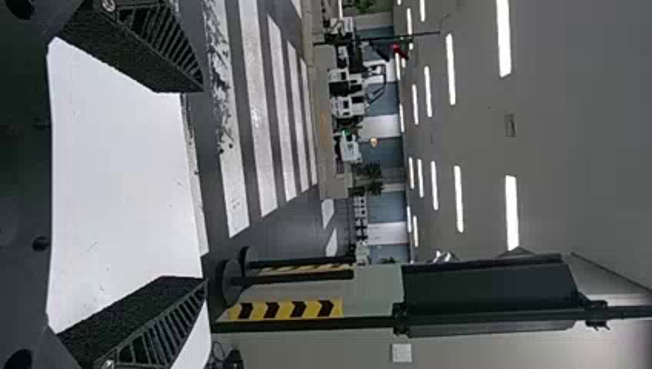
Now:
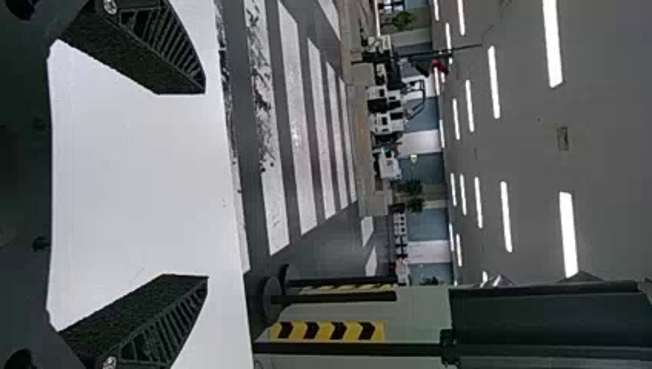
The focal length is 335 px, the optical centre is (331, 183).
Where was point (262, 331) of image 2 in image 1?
[221, 312]
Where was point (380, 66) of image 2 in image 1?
[342, 49]
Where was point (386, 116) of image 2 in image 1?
[347, 99]
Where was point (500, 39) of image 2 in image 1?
[456, 27]
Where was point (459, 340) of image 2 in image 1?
[409, 312]
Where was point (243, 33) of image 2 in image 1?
[199, 7]
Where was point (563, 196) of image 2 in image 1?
[508, 179]
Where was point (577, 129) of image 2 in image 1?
[522, 117]
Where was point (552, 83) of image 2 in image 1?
[502, 73]
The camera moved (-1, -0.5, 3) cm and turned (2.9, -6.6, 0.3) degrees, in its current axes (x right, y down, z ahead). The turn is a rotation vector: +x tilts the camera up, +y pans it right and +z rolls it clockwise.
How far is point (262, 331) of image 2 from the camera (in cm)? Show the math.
Match in image 1: (221, 312)
Lens distortion: small
With the camera's turn undone = (221, 312) rotated by (-2.9, 6.6, -0.3) degrees = (261, 328)
Parallax in y = 328 − 331 = -3 px, too small to triangulate
Depth ≈ 219.2 cm
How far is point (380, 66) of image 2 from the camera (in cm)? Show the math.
Match in image 1: (342, 49)
Lens distortion: small
With the camera's turn undone = (342, 49) rotated by (-2.9, 6.6, -0.3) degrees = (380, 67)
Parallax in y = 67 − 66 = 1 px, too small to triangulate
Depth ≈ 854.9 cm
